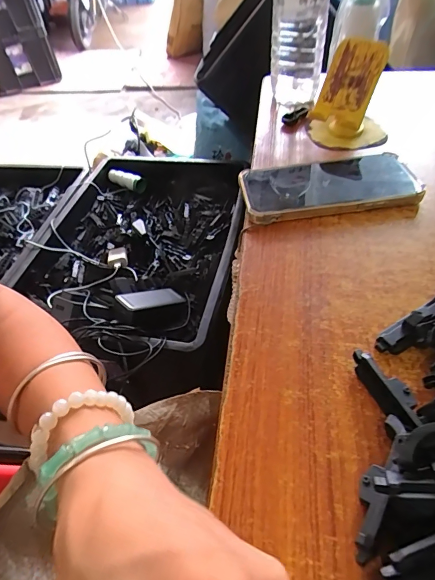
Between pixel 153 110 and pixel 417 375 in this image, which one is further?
pixel 153 110

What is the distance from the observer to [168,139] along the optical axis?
1.478 meters

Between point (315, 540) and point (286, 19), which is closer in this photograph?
point (315, 540)

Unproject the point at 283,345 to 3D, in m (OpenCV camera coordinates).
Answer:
(0.047, 0.039, 0.275)

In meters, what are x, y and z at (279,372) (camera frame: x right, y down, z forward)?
(0.042, 0.055, 0.260)

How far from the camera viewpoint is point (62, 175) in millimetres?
1041

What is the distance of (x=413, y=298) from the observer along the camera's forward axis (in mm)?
298

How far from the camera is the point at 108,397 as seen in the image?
199 millimetres

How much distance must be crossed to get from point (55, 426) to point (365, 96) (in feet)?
1.421

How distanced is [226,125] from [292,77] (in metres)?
0.539

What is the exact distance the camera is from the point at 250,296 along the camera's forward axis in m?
0.308

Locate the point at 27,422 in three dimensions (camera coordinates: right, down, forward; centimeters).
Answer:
(-10.8, 7.5, 22.1)

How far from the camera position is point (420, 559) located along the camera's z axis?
164 millimetres

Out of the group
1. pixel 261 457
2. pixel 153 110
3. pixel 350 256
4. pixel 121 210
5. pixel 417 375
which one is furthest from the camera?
pixel 153 110

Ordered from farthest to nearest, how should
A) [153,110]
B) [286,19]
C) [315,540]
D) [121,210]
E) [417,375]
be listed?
[153,110]
[121,210]
[286,19]
[417,375]
[315,540]

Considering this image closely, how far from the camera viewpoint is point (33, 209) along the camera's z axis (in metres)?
1.002

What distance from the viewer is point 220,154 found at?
3.558 feet

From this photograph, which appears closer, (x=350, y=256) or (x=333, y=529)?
(x=333, y=529)

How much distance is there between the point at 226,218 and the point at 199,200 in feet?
0.357

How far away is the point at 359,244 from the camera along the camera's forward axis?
13.49 inches

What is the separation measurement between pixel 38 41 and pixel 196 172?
1.932m

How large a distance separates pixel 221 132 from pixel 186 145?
0.430 metres

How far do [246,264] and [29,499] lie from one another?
23.3 cm
